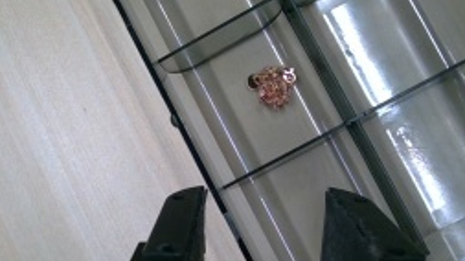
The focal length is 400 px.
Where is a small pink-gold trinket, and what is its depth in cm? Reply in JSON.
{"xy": [274, 83], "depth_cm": 18.2}
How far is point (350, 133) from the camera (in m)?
0.177
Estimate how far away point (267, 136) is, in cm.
18.4
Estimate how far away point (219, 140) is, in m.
0.187
